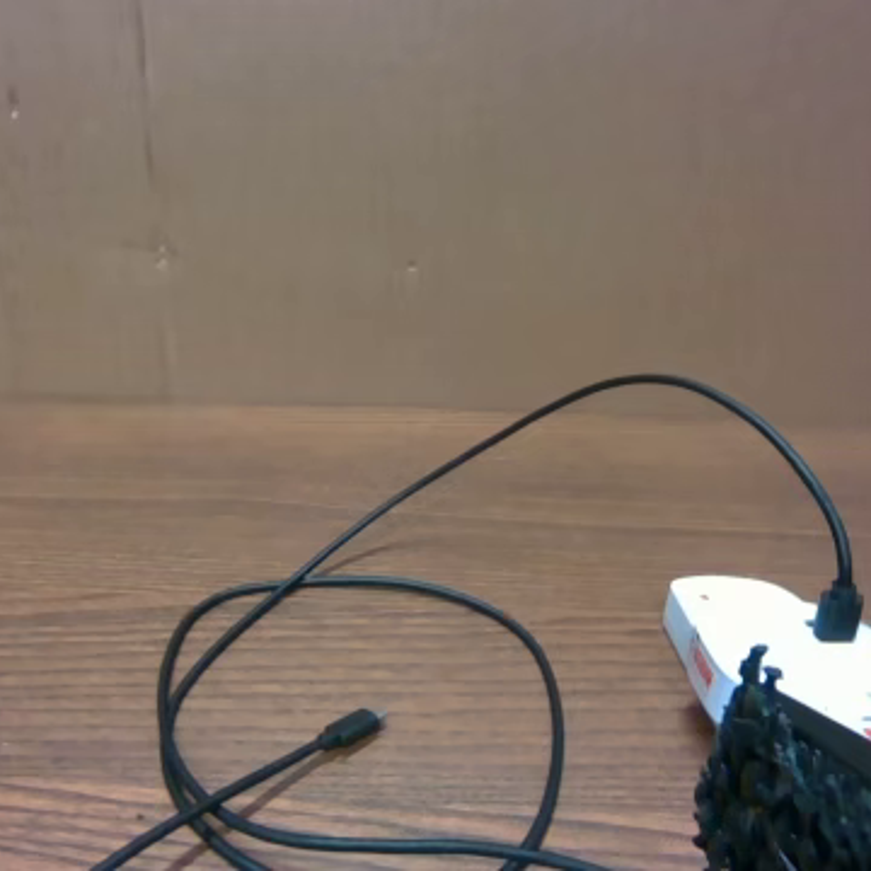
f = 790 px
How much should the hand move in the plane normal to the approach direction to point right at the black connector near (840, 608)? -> 18.4 centimeters right and 10.8 centimeters down
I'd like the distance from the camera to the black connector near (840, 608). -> about 28.8 centimeters
